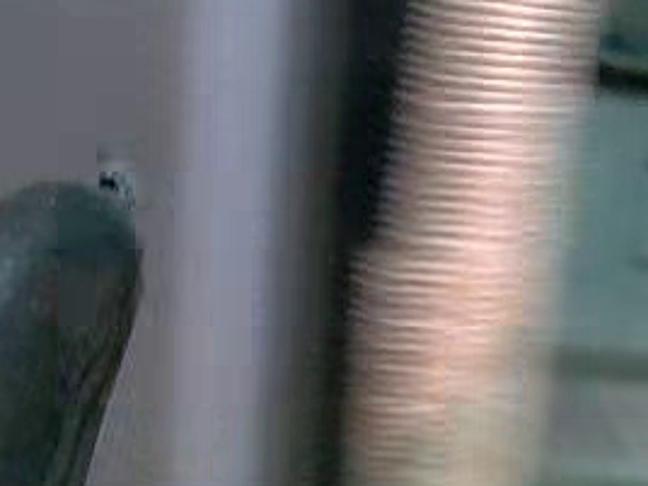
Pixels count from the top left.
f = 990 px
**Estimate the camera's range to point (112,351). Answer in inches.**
Somewhere near 3.5 in.

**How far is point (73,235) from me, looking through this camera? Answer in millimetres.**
Maybe 84 mm.

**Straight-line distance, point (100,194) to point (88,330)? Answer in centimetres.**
My estimate is 1.5 cm.

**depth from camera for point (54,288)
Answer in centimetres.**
The depth is 7.9 cm.

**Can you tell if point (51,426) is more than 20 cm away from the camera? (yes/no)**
No

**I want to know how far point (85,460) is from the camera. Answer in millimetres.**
Depth: 87 mm.

